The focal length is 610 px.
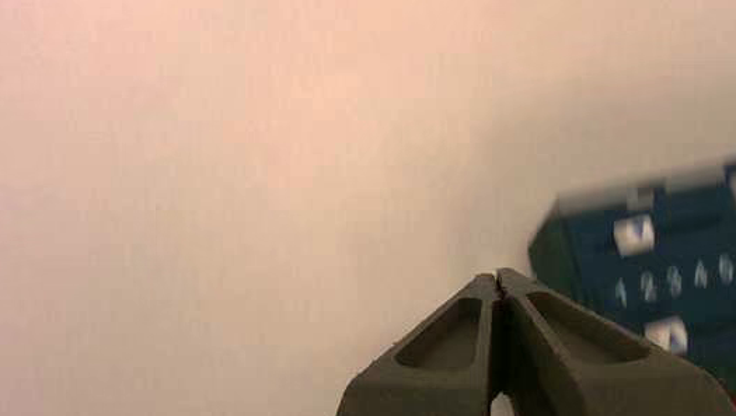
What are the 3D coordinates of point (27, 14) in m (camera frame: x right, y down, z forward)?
(-0.263, -0.152, 0.511)

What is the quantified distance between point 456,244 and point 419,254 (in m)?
0.026

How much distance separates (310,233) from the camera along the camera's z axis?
1.417ft

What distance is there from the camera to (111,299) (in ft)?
1.432

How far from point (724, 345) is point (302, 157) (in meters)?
0.298

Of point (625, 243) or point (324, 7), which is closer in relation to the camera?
point (625, 243)

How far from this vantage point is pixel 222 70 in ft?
1.565

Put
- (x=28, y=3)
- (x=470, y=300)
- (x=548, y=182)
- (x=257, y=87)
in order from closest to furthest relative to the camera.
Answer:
(x=470, y=300) → (x=548, y=182) → (x=257, y=87) → (x=28, y=3)

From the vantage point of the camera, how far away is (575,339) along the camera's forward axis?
0.311 feet

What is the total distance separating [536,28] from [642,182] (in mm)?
184

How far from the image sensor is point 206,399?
40.9 cm

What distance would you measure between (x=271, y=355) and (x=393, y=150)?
16.2cm

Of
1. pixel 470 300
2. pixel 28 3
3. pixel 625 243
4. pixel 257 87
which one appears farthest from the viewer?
pixel 28 3

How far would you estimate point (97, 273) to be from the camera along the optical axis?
1.452ft

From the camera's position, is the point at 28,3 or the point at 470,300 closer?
the point at 470,300

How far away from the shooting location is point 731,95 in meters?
0.422

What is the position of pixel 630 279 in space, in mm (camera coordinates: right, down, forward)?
(141, 39, 310)

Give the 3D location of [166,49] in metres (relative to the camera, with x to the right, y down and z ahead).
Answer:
(-0.152, -0.122, 0.488)

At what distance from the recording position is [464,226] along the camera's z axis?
0.420 meters

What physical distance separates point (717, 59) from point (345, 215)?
12.09 inches

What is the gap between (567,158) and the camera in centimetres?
42.4

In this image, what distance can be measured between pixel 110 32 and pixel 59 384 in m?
0.261
